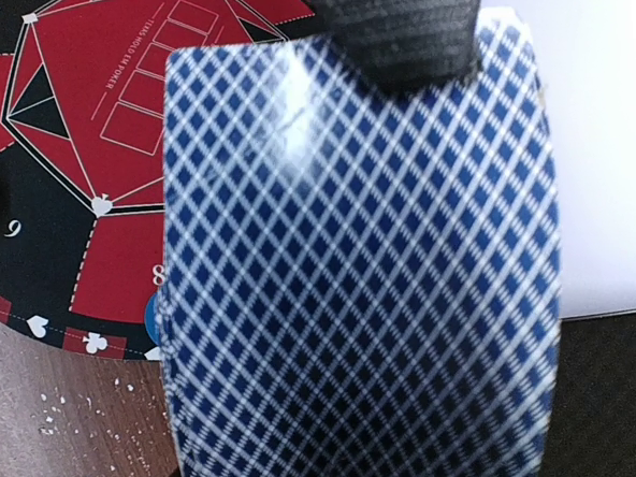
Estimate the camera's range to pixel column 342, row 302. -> 0.05 m
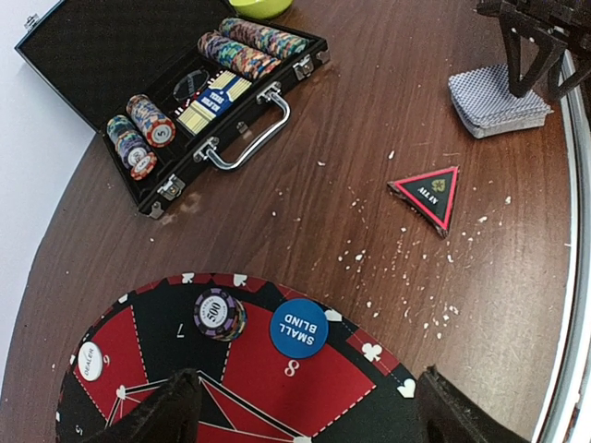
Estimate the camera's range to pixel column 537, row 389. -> 0.17 m
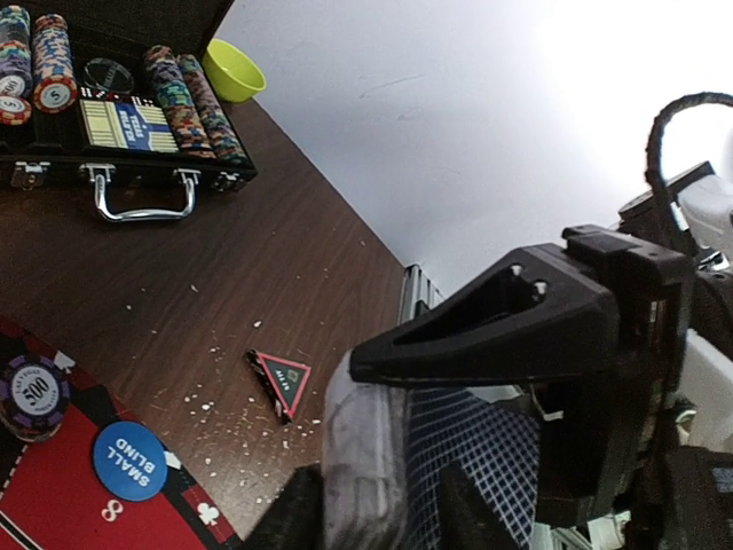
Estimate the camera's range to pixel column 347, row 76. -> 0.59 m
